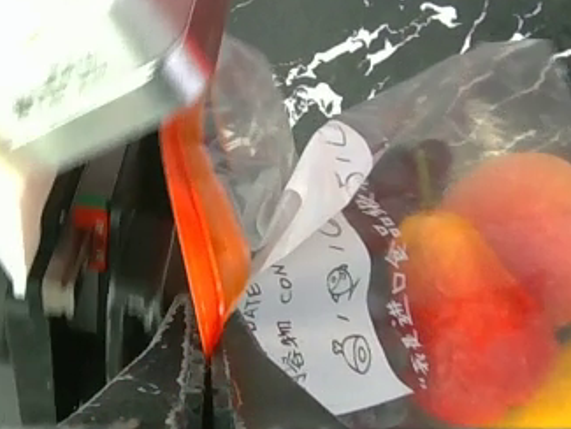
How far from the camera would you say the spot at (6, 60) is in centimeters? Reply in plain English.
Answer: It's about 10.3 centimetres away.
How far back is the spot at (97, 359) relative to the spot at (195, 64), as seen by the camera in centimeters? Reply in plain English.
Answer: Estimated 5.2 centimetres.
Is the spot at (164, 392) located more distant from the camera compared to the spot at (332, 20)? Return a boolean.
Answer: false
